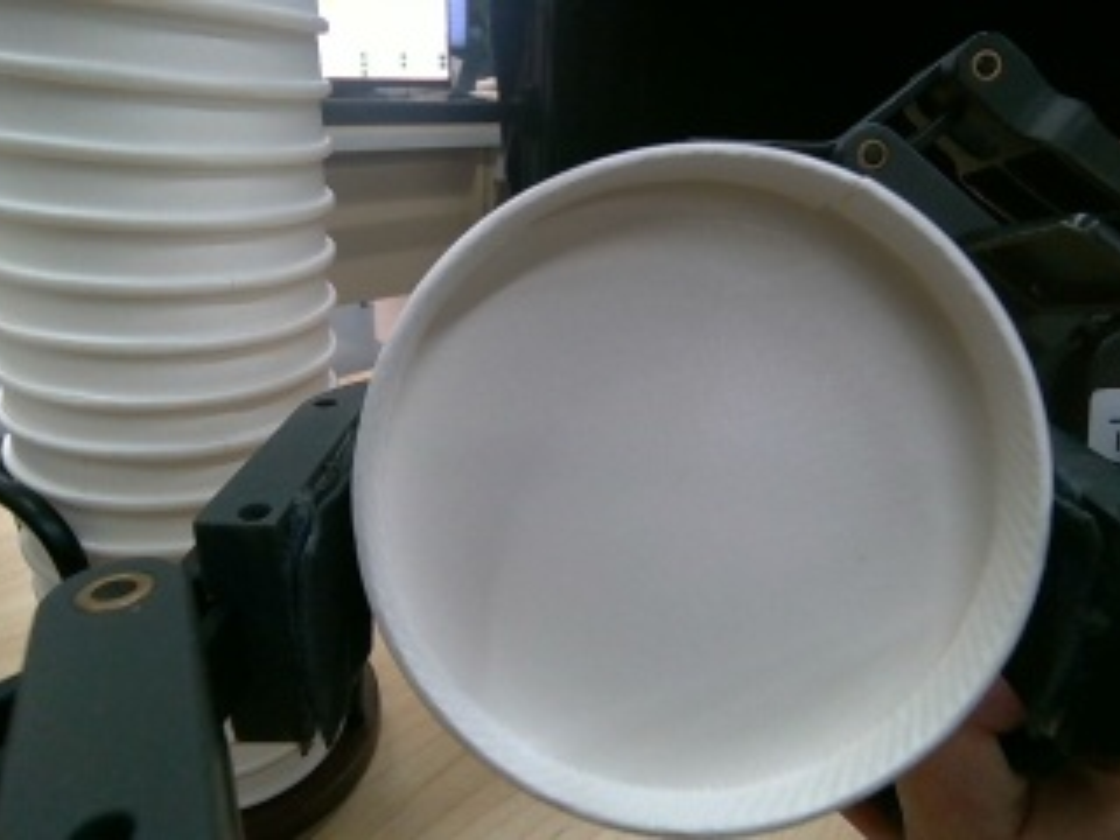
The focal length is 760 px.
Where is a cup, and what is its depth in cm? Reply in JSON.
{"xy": [708, 491], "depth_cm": 8.4}
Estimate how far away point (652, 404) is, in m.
0.09
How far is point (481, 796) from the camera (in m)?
0.27
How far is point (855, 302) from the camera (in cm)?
8.3
